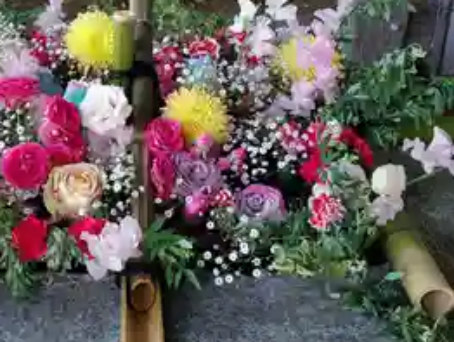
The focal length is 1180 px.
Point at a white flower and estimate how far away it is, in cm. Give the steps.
Position in the image: (113, 247)
Edges: (89, 269), (137, 223)
Size in pixels = sqrt((137 - 89)^2 + (269 - 223)^2) = 66 px
Real size ≈ 8.2 cm
Distance = focal length * real size / size in pixels = 1180 * 8.2 / 66 = 146.6 cm
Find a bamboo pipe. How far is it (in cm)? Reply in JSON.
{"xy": [144, 110], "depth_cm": 156.3}
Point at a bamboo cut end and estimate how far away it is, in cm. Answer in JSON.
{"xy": [141, 328], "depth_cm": 144.0}
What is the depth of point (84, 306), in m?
1.491
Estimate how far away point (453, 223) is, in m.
1.699
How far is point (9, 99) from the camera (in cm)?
154.1
